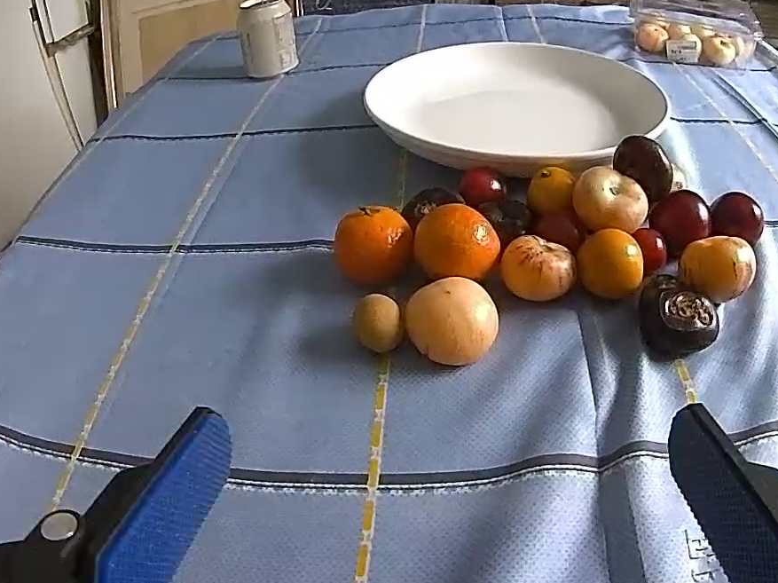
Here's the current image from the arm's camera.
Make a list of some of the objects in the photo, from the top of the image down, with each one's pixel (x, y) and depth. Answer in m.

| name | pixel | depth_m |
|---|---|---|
| white oval plate | [514, 109] | 0.475 |
| apple | [478, 186] | 0.349 |
| orange fruit | [550, 190] | 0.330 |
| beige round fruit | [604, 197] | 0.304 |
| apple | [734, 214] | 0.313 |
| apple | [682, 217] | 0.310 |
| apple | [562, 227] | 0.313 |
| orange fruit | [450, 240] | 0.286 |
| apple | [652, 244] | 0.305 |
| orange fruit | [373, 245] | 0.295 |
| orange fruit | [610, 262] | 0.283 |
| beige round fruit | [534, 268] | 0.282 |
| beige round fruit | [720, 269] | 0.272 |
| beige round fruit | [377, 319] | 0.264 |
| beige round fruit | [452, 321] | 0.257 |

